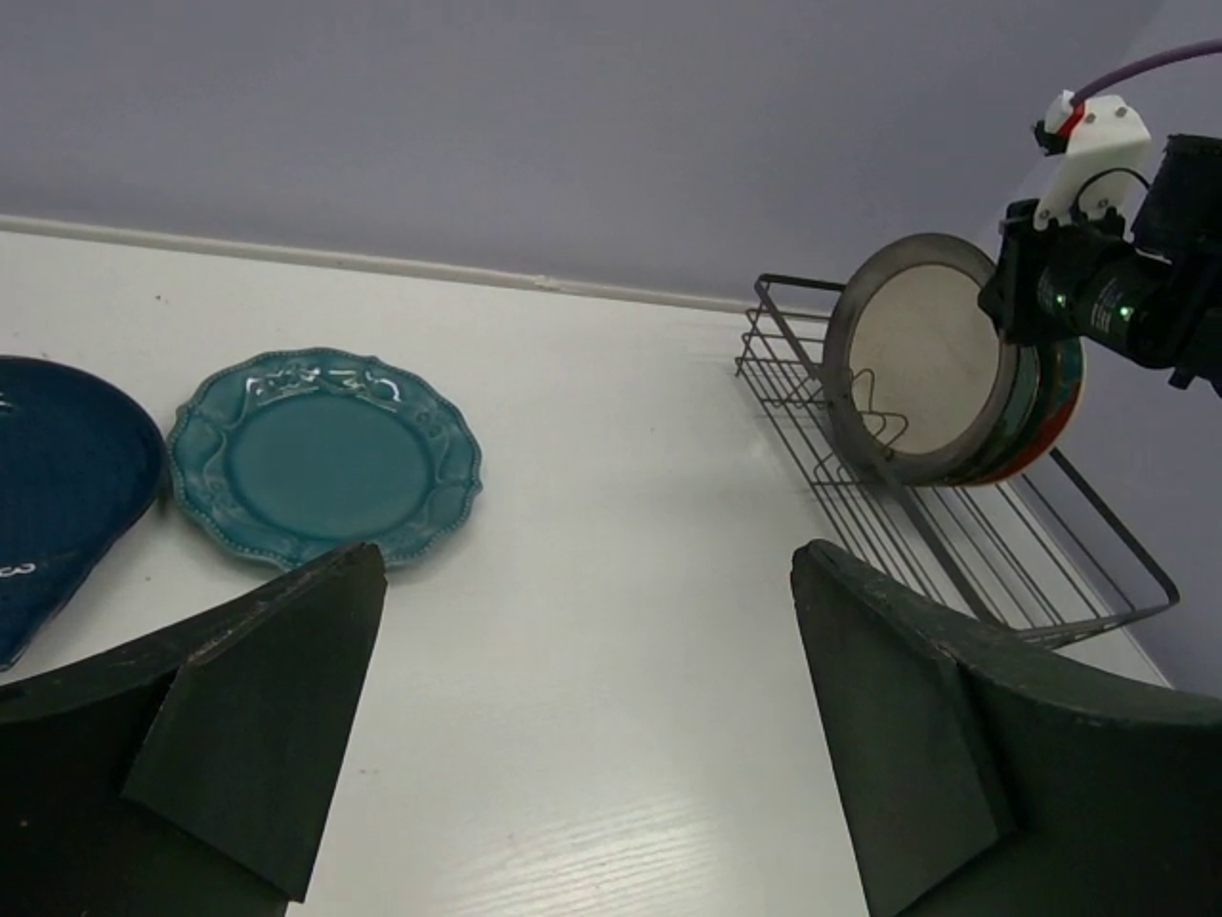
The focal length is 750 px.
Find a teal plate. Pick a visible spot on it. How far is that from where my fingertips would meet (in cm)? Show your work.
Where the fingertips would meet: pixel (586, 551), depth ~ 14.9 cm
Teal plate: pixel (308, 453), depth ~ 52.0 cm
Ahead = object depth - fingertip depth = 52.0 - 14.9 = 37.1 cm
Right of the fingertips ~ -20.9 cm
Down from the fingertips ~ -2.7 cm
Straight-line distance = sqrt(ahead**2 + right**2 + down**2) = sqrt(37.1**2 + (-20.9)**2 + (-2.7)**2) = 42.7 cm
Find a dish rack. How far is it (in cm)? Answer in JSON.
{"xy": [1028, 553], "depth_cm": 77.4}
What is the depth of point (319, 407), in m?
0.55
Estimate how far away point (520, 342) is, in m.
0.69
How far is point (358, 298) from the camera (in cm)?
65.2
